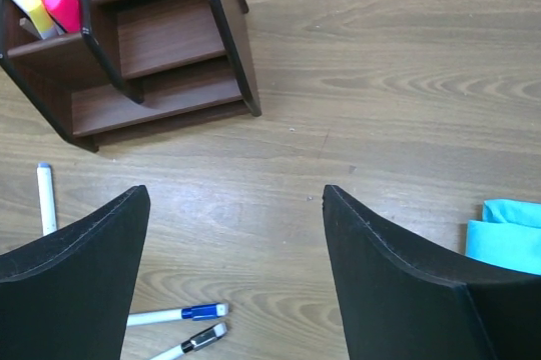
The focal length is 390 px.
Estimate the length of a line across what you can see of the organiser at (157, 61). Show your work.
Real size ≈ 22.9 cm
Edges: (9, 75), (245, 3)
Apparent size = √((245 − 9)² + (75 − 3)²) = 247 px
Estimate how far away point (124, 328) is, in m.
0.120
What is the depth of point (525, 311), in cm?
4.5
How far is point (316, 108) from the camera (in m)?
0.379
